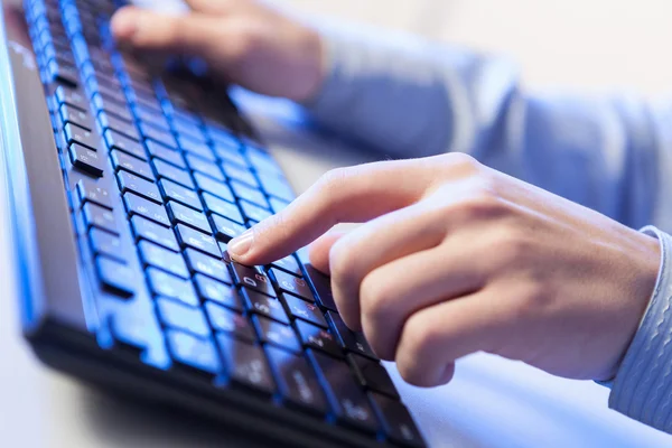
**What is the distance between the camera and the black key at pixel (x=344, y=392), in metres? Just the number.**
0.395

